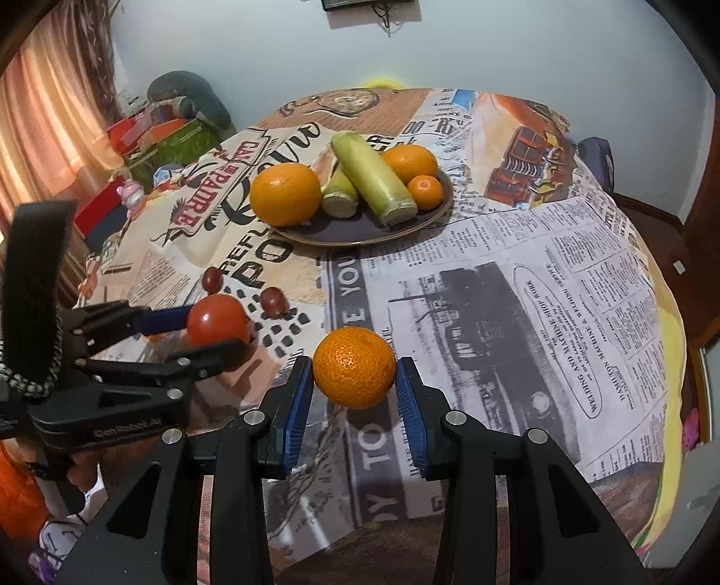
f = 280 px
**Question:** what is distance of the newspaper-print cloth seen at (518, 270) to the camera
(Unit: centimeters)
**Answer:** 19.5 cm

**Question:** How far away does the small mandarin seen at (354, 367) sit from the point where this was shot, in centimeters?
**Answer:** 10.6 cm

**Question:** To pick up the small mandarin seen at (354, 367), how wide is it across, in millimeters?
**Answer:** 35 mm

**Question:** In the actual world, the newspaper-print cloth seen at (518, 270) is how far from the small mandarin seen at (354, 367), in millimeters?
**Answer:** 167 mm

